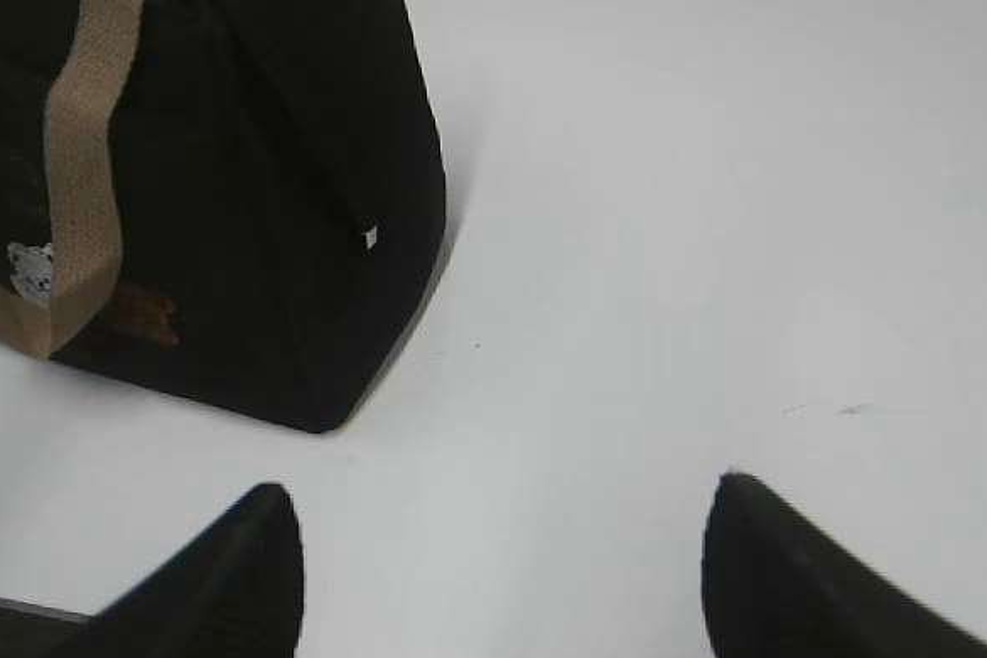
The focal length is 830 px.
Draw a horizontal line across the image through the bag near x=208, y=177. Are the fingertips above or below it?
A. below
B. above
A.
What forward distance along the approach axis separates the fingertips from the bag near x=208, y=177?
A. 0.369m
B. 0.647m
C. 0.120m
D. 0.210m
D.
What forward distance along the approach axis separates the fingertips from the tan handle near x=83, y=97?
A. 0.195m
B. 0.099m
A.
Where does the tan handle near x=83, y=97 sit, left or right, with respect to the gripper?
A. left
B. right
A.
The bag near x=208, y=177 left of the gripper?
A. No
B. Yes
B.
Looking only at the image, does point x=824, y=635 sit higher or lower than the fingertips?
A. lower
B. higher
A.
